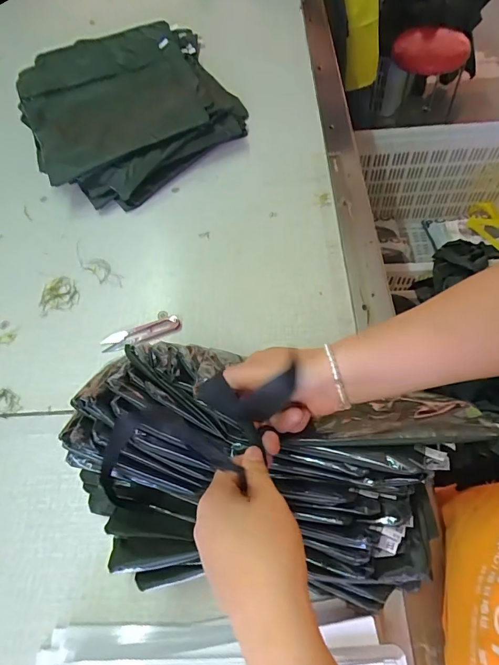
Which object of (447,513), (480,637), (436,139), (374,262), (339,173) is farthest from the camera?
(436,139)

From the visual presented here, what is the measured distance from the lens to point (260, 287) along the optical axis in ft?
1.798

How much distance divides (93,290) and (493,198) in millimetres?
1548

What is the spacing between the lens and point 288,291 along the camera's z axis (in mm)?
544

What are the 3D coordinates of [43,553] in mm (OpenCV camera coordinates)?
(-212, 228, 412)

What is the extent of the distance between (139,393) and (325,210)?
0.399m

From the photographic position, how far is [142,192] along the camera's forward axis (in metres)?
0.631

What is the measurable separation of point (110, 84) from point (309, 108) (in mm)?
359

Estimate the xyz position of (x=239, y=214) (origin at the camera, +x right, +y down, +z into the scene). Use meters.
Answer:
(-0.016, -0.181, 0.611)

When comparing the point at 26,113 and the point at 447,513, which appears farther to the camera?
the point at 26,113

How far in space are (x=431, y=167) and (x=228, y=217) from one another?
1131 millimetres

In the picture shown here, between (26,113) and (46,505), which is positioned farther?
(26,113)

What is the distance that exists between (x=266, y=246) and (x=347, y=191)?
6.16 inches

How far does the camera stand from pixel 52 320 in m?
0.541

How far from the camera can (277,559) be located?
0.219 m

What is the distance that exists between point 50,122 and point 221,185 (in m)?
0.310

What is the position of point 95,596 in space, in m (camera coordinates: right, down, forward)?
(-0.149, 0.256, 0.388)

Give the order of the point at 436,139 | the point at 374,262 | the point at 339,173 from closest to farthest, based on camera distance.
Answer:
the point at 374,262 < the point at 339,173 < the point at 436,139

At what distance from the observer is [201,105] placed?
63.7 centimetres

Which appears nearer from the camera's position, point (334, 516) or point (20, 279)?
point (334, 516)

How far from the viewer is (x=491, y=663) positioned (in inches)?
10.49

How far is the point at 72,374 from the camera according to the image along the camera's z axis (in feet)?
1.647

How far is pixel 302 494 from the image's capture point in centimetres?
33.6
